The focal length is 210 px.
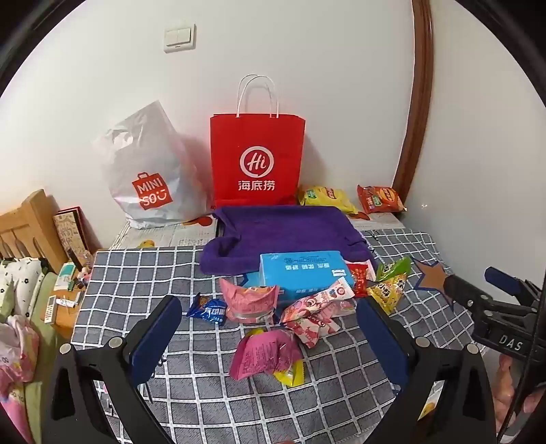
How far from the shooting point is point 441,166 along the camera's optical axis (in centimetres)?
50.4

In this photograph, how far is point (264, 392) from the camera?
22.7 cm

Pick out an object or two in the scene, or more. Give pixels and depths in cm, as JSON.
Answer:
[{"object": "small blue candy", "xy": [207, 308], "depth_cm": 31.8}, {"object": "pink wrapped snack", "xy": [262, 351], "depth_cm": 22.8}, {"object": "pink-and-white strawberry-print packet", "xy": [315, 318], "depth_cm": 31.0}, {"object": "pink-topped jelly cup", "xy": [247, 300], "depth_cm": 29.0}, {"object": "yellow packet", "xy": [290, 375], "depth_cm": 21.5}]

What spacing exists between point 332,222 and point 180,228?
411 mm

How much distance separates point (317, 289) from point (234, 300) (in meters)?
0.134

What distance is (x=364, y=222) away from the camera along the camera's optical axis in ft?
1.967

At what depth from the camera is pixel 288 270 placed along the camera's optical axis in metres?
0.345

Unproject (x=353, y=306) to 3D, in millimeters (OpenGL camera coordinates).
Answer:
(141, -117, -319)

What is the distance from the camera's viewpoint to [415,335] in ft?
0.945

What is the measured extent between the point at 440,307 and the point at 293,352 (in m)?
0.356

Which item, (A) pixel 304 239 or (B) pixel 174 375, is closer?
(B) pixel 174 375

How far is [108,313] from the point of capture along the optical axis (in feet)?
0.940

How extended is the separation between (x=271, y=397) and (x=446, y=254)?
2.247 ft

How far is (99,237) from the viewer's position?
0.648 m

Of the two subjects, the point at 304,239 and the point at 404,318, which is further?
the point at 304,239

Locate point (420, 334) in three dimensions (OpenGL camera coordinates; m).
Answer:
(0.284, -0.182, -0.287)

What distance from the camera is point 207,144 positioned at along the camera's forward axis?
21.41 inches
